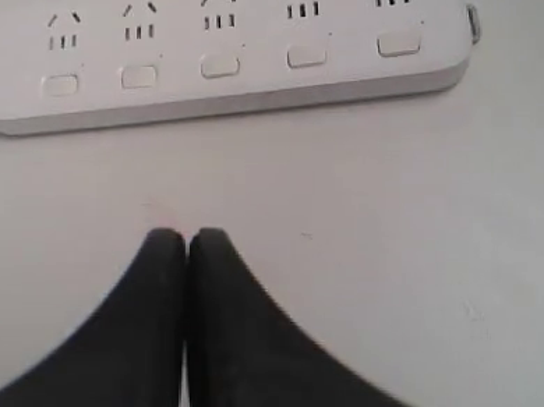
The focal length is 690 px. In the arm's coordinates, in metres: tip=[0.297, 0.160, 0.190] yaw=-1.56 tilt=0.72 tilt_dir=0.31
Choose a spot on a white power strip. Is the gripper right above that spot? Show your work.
White power strip: pixel (221, 53)
Going straight down, the gripper lands at: (280, 340)
Offset right in the picture: about -0.022 m
Offset up in the picture: about 0.128 m
Picture right, in the arm's axes = (cos(yaw), sin(yaw)) = (cos(-1.56), sin(-1.56)) = (0.011, -1.000)
Picture up, in the arm's axes = (-sin(yaw), cos(yaw)) = (1.000, 0.011)
Move = offset right * picture right + offset up * picture up = -0.022 * (0.011, -1.000) + 0.128 * (1.000, 0.011) = (0.128, 0.023) m
New position = tip + move = (0.297, 0.160) + (0.128, 0.023) = (0.425, 0.183) m
Distance to move = sqrt(0.128^2 + 0.023^2) = 0.130 m
Lined up (within 0.02 m)? 0.130 >= 0.02, so no
